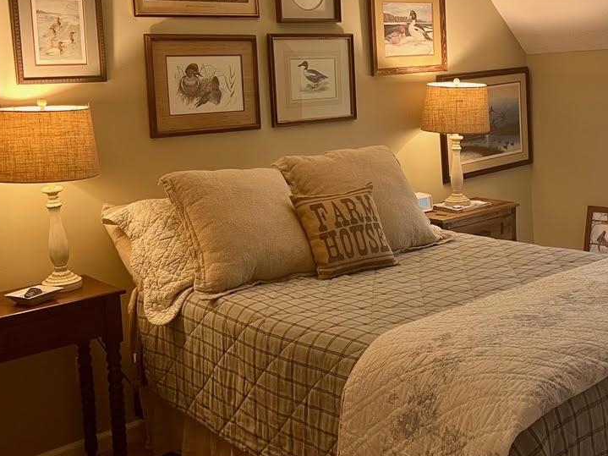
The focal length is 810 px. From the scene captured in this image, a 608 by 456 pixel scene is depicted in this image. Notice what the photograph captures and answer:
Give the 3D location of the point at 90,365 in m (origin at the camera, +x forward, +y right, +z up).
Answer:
(3.27, -0.84, -0.54)

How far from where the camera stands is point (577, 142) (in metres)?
4.87

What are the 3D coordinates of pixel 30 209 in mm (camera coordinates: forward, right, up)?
(3200, -1060, 76)

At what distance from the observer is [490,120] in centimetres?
471

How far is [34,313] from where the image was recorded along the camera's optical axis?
2803 millimetres

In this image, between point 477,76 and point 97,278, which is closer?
point 97,278

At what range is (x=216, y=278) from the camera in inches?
114

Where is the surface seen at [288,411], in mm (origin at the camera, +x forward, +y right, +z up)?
(2477, -43, -548)

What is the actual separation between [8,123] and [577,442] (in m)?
2.12

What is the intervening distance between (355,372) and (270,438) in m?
0.49

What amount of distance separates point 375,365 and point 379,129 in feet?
7.63

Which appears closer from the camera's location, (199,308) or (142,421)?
(199,308)

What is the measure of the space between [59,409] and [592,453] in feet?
7.09

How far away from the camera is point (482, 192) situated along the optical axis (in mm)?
4833

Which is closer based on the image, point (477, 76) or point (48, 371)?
point (48, 371)

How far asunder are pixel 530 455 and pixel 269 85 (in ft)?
7.86

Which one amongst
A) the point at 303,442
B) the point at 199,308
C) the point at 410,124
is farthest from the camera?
the point at 410,124

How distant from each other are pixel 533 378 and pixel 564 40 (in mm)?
3342

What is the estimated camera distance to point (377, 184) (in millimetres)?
3390

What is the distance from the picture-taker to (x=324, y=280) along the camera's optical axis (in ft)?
9.89

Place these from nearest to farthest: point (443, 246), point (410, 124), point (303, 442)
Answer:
point (303, 442)
point (443, 246)
point (410, 124)

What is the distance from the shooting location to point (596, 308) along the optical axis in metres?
2.40

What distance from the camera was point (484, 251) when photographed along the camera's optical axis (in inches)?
131
